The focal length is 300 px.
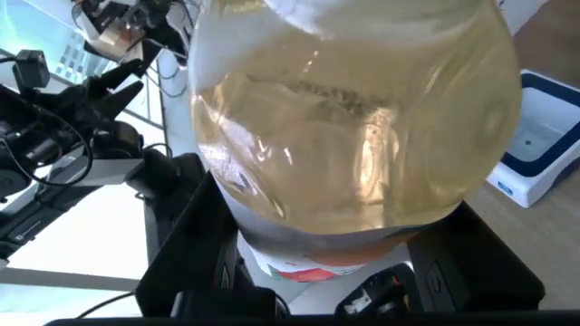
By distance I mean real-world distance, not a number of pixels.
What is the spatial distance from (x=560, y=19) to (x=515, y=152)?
23.6 cm

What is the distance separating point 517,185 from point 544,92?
11.1cm

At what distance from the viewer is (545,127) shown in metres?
0.29

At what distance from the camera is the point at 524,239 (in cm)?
31.8

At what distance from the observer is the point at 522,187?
290 millimetres

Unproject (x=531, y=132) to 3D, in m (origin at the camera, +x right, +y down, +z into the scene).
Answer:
(0.250, -0.029, 0.299)

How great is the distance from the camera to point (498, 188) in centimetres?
33.0

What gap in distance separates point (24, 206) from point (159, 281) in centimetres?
57.9

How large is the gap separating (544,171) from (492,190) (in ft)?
0.25

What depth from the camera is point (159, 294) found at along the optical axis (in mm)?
68

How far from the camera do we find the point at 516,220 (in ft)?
1.08

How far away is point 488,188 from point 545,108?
107 mm

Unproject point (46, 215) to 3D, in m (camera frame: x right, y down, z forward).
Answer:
(-0.407, 0.094, 0.493)

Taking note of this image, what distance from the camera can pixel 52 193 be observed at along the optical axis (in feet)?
1.59

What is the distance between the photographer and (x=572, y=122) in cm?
28.3

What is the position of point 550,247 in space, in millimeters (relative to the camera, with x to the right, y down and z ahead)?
(273, 91, 303)

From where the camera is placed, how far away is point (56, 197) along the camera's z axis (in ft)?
1.60

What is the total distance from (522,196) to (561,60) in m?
0.21
